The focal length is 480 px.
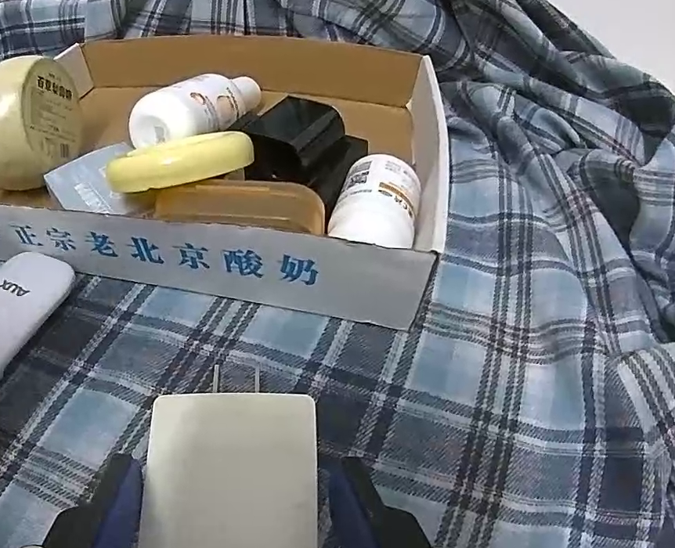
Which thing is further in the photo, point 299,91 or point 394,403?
point 299,91

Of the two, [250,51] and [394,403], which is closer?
[394,403]

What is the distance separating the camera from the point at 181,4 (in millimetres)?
280

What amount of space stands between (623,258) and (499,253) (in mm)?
68

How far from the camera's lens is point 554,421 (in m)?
0.15

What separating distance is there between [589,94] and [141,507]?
12.35 inches

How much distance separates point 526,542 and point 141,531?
113mm

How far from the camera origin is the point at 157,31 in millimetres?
292

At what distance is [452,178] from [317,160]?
0.295ft

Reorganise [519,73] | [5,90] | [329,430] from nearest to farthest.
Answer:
[329,430], [5,90], [519,73]

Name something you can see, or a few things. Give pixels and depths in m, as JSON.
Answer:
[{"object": "charger", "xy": [232, 486], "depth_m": 0.109}]

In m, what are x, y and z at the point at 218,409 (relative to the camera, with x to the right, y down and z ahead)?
(-0.032, 0.037, 0.125)

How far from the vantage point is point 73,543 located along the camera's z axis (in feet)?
0.22

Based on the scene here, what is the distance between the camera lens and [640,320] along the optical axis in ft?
0.63

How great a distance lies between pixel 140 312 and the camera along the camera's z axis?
17.3cm

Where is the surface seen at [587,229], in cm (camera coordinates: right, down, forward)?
(12.8, -2.6, 22.0)

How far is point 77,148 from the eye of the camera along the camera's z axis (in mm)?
233

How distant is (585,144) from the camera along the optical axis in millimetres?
253
